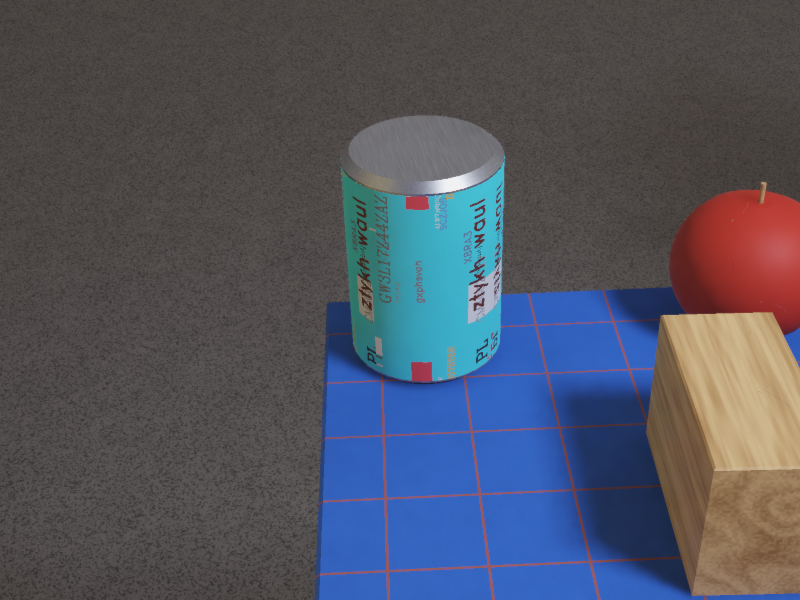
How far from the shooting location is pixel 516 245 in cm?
233.6

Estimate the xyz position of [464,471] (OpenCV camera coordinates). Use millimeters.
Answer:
(28, 75, 476)

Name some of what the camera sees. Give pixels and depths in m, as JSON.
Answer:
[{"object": "can", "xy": [424, 246], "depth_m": 0.477}]

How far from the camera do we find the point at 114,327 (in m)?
2.134

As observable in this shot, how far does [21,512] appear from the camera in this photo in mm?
1725

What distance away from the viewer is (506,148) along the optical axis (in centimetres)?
271.5

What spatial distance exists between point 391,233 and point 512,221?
196.5 cm

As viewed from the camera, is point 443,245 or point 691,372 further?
point 443,245

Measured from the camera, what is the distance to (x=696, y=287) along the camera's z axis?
51.9cm

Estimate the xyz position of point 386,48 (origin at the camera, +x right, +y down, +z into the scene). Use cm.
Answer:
(-4.1, -75.6, 328.8)

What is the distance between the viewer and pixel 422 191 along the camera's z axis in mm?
463

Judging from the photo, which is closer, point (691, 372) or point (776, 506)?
point (776, 506)

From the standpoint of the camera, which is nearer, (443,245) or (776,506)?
(776,506)

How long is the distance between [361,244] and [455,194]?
0.173 feet

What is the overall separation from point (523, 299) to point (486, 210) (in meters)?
0.112

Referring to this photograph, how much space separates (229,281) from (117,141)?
77.2cm

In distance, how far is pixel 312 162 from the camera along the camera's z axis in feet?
8.814

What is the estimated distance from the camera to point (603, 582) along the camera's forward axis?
42.2 cm
